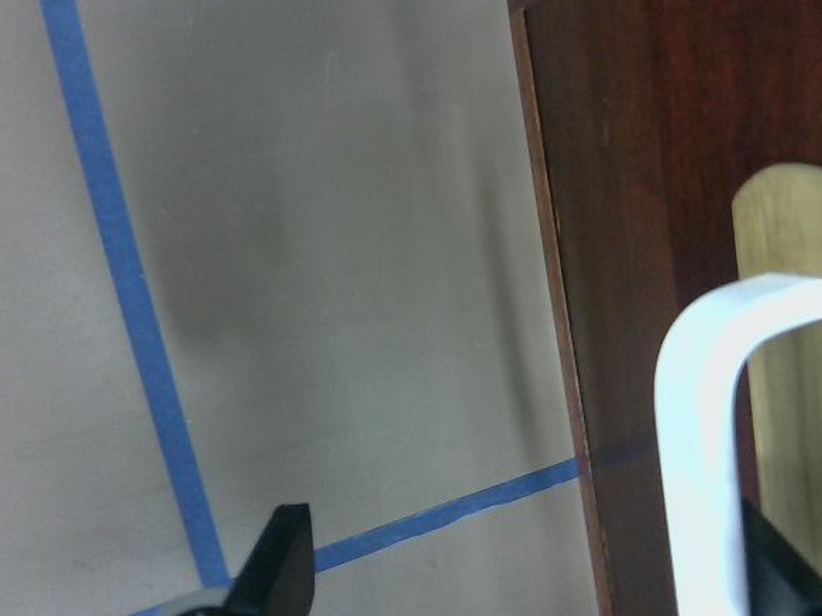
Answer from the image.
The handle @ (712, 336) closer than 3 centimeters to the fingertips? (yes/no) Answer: No.
